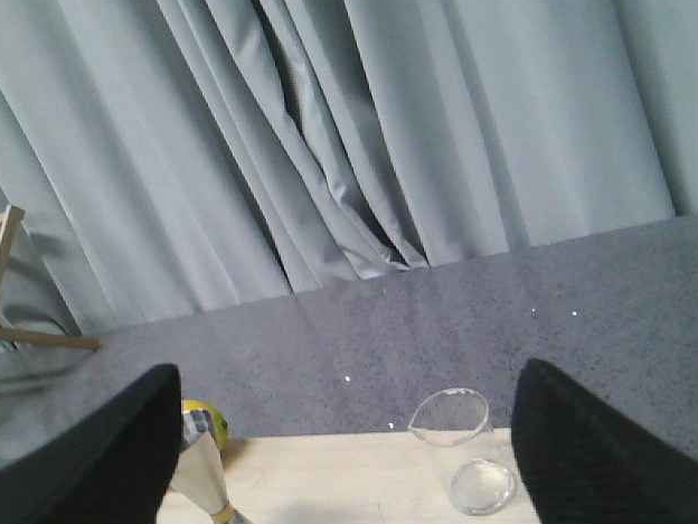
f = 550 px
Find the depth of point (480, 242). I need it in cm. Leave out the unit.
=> 72.3
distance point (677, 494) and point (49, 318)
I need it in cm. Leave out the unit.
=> 115.2
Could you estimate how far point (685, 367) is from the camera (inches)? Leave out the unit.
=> 16.1
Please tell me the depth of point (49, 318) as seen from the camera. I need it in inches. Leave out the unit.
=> 41.3
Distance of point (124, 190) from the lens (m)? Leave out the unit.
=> 0.886
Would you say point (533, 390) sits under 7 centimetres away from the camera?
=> no
